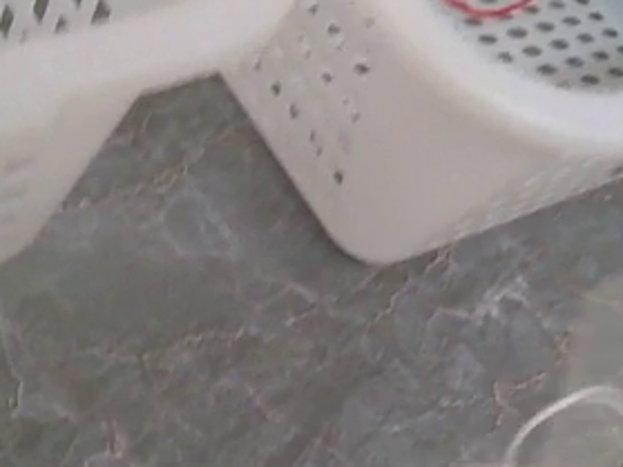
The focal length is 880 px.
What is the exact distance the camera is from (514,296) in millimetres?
272

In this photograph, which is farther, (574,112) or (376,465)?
(376,465)

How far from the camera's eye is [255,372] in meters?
0.227

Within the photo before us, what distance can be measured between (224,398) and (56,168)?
0.074 metres

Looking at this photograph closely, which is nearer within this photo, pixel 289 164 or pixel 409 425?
pixel 409 425

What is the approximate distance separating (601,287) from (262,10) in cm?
18.1

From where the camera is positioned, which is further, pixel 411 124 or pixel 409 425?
pixel 409 425

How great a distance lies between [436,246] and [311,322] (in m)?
0.045

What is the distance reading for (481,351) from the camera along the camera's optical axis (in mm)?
255

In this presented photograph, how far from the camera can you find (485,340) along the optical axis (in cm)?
25.8

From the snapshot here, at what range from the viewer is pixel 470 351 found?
0.254m

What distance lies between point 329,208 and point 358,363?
0.141ft

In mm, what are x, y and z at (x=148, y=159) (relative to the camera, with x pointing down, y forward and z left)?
(-21, 258, 48)

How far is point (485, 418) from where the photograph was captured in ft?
0.792

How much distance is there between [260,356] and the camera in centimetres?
23.0

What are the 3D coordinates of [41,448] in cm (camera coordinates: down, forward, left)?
(4.9, 19.7, 6.2)

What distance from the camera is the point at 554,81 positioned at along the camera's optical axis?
0.333 metres
